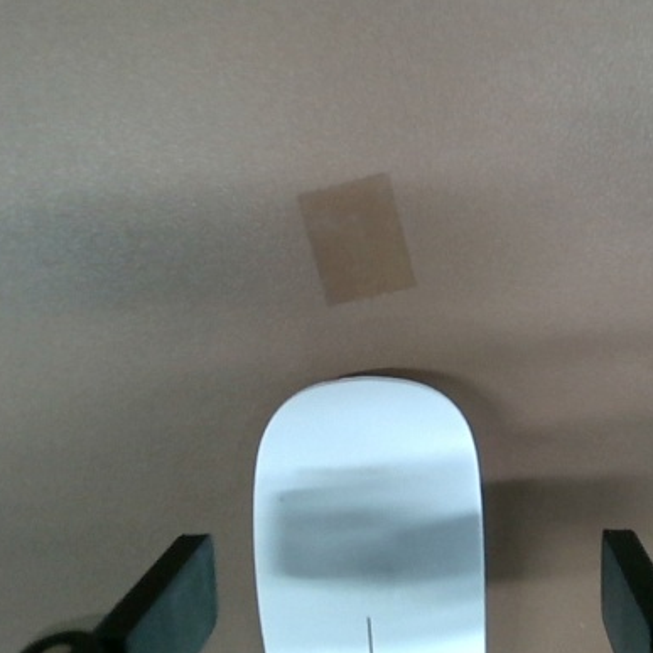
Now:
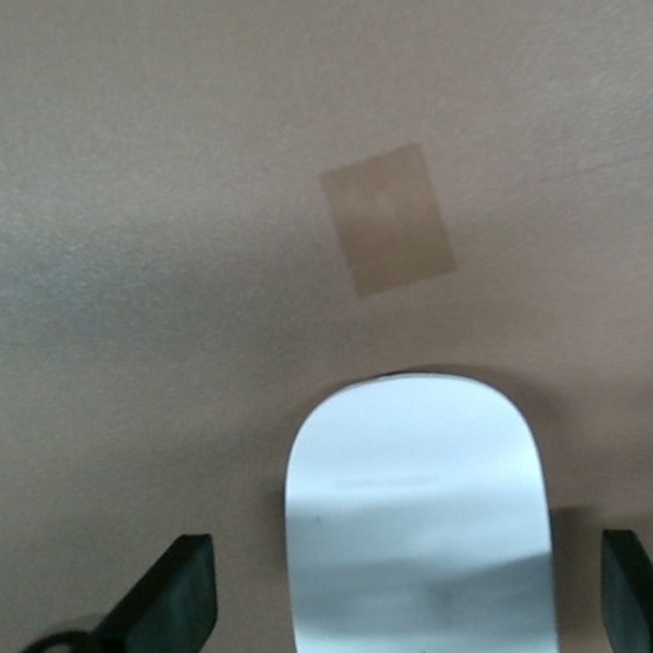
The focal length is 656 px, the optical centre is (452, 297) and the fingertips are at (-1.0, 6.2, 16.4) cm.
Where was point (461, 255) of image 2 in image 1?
[420, 273]
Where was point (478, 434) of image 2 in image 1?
[425, 432]
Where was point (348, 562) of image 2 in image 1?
[305, 535]
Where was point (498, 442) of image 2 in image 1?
[442, 440]
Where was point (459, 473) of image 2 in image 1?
[406, 464]
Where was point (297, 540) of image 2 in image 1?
[263, 516]
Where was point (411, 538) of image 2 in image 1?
[362, 519]
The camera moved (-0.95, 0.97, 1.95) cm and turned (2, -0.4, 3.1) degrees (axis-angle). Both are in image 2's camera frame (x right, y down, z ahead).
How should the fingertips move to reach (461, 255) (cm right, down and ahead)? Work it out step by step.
Same point in image 1: (420, 273)
Lens distortion: small
Corrected for the turn = (420, 273) rotated by (-2, 0.4, -3.1) degrees = (424, 298)
Disparity in y = 298 - 255 = 43 px
Pixels from centre = 298 - 297 = 1 px
Depth = (focal length × move down - pixels from centre × move ahead) / disparity = (656 × 0.97 - 1 × 1.95) / 43 = (636.32 - 1.95) / 43 = 634.37 / 43 = 14.8 cm
Right of the camera = (x - centre x) × depth / focal length = (461 - 452) × 14.8 / 656 = 0.2 cm
Down from the camera = (y - centre y) × depth / focal length = (255 - 297) × 14.8 / 656 = -0.9 cm
From the fingertips = (right, down, depth) - fingertips = (0.2, -0.9, 14.8) - (-1.0, 6.2, 16.4) = (1.2, -7.1, -1.6) cm
Between the fingers? no
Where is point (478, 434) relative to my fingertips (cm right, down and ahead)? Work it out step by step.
Same point in image 1: (425, 432)
Lens distortion: small
Corrected for the turn = (425, 432) rotated by (-2, 0.4, -3.1) degrees = (437, 457)
Disparity in x = 437 - 478 = -41 px
Pixels from centre = 437 - 452 = -15 px
Depth = (focal length × move right - pixels from centre × move ahead) / disparity = (656 × (-0.95) - (-15) × 1.95) / (-41) = (-623.2 - (-29.25)) / (-41) = -593.95 / (-41) = 14.5 cm
Right of the camera = (x - centre x) × depth / focal length = (478 - 452) × 14.5 / 656 = 0.6 cm
Down from the camera = (y - centre y) × depth / focal length = (434 - 297) × 14.5 / 656 = 3.0 cm
From the fingertips = (right, down, depth) - fingertips = (0.6, 3.0, 14.5) - (-1.0, 6.2, 16.4) = (1.6, -3.2, -1.9) cm
Between the fingers? no
